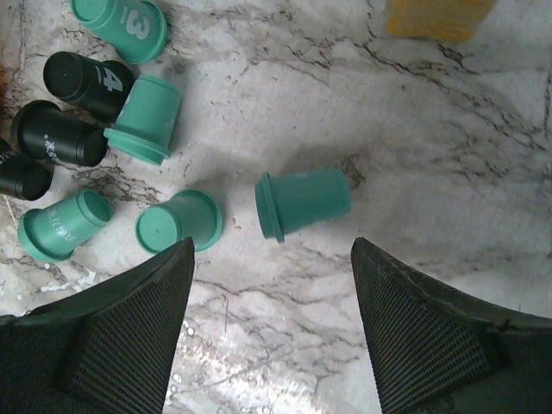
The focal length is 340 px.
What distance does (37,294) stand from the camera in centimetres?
23.3

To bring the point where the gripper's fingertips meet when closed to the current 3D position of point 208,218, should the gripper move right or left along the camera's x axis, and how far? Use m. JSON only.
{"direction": "left", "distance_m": 0.032}

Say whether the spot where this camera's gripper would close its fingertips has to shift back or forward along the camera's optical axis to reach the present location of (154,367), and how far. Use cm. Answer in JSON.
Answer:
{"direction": "back", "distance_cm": 4.6}

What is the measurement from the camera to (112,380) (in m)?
0.078

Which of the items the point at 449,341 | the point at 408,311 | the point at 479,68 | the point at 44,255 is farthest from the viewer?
the point at 44,255

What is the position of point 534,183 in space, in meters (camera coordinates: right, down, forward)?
(0.123, -0.012, 0.161)

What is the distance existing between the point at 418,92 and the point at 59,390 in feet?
0.595

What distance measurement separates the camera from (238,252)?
197mm

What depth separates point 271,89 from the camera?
0.618 feet

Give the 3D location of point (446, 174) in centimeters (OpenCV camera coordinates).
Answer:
(8.5, -1.7, 17.0)

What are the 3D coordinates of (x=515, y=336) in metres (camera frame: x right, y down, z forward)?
(0.032, 0.017, 0.046)

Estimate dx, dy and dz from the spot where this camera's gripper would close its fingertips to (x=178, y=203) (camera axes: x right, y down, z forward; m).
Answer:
(-0.044, -0.021, 0.023)

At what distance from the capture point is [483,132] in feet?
0.541

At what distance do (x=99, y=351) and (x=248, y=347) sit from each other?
13.8cm

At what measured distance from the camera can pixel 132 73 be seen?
7.96 inches

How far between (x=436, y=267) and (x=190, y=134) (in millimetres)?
155

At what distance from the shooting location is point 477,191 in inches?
6.56

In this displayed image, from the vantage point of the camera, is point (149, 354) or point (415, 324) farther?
point (149, 354)

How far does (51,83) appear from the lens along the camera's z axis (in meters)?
0.172

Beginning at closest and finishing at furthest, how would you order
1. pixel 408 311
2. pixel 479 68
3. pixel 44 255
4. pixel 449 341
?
pixel 449 341 < pixel 408 311 < pixel 479 68 < pixel 44 255

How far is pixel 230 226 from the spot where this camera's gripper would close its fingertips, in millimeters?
54

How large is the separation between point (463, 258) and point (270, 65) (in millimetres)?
145

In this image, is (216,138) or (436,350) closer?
(436,350)

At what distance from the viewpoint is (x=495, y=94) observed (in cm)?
16.3

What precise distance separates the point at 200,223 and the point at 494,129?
15.4cm

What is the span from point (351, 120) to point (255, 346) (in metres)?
0.139
